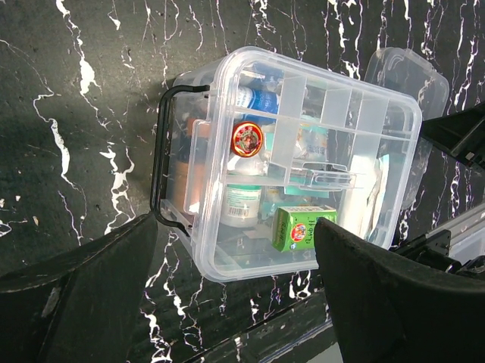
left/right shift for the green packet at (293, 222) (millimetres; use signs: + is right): 46
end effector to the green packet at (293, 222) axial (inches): 2
